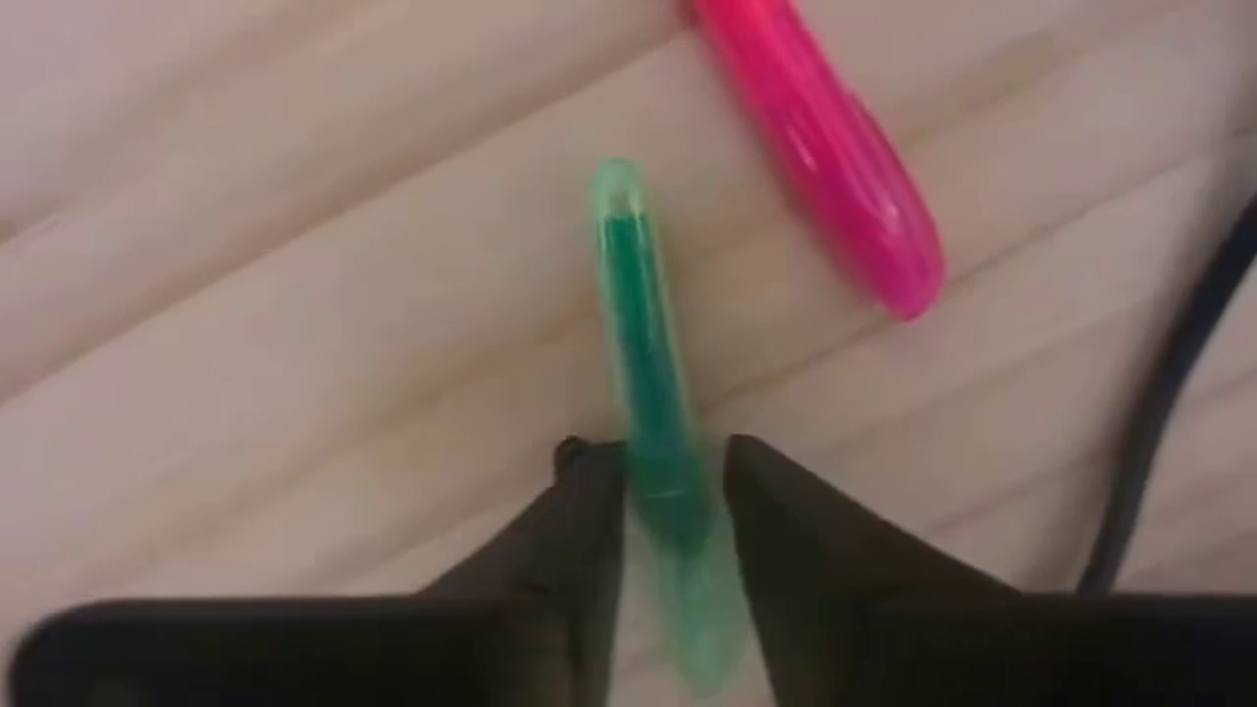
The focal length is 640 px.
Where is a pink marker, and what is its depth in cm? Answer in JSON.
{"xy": [831, 146], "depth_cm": 8.4}
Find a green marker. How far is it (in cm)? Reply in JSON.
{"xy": [674, 493], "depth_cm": 10.0}
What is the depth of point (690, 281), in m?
0.097
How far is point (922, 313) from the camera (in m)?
0.092
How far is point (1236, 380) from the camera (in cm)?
9.7
